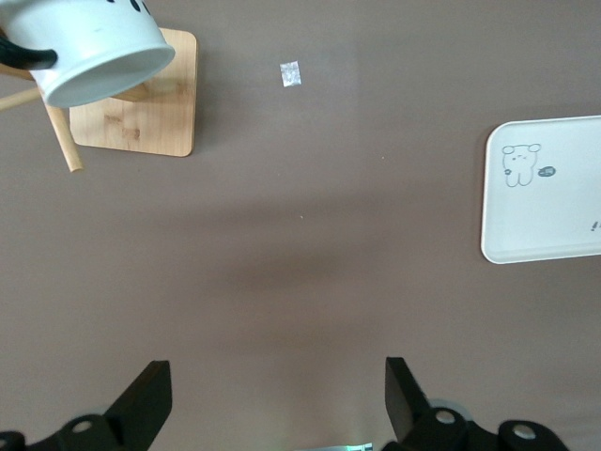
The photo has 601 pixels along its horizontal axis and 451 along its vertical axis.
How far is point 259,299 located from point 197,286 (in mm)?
98

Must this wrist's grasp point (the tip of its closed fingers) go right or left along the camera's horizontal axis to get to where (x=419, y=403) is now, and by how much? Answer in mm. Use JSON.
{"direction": "right", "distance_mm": 47}

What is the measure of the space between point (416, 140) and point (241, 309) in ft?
1.214

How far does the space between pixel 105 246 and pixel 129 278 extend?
5.9 cm

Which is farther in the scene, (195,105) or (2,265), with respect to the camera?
(2,265)

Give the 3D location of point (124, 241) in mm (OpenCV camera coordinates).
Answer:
(-265, 17, 536)

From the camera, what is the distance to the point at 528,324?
62.0 centimetres

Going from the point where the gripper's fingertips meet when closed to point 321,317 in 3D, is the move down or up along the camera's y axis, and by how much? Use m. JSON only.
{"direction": "down", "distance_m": 0.080}

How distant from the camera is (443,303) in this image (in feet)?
1.963

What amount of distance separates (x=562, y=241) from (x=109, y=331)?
0.741 m

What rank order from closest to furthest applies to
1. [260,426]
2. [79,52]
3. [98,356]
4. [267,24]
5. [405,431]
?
1. [405,431]
2. [79,52]
3. [267,24]
4. [98,356]
5. [260,426]

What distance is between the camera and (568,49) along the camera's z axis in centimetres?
51.0

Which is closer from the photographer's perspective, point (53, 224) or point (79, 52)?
point (79, 52)

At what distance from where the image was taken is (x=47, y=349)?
22.56 inches

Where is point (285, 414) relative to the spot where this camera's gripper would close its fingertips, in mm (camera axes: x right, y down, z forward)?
(-22, 262, 469)

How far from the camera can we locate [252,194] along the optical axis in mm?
532

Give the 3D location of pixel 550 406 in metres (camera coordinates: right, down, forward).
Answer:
(0.459, 0.328, 0.669)

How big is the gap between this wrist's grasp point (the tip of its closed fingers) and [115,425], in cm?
7.1

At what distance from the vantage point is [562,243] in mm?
585

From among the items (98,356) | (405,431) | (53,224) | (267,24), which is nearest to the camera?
(405,431)

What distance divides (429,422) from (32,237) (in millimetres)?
606

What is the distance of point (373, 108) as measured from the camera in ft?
1.682

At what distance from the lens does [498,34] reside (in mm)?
498

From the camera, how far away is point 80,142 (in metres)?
0.497

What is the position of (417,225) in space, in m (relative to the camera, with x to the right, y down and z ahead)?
(0.176, -0.005, 0.561)

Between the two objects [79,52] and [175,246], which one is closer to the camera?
[79,52]

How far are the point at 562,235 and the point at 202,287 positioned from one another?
579mm
